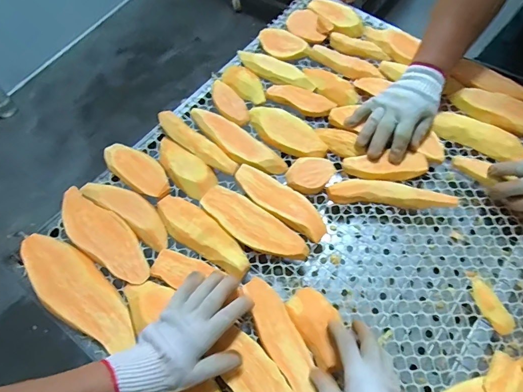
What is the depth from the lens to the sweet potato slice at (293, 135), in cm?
62.6
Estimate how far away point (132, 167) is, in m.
0.561
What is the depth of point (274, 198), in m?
0.559
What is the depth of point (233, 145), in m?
0.595
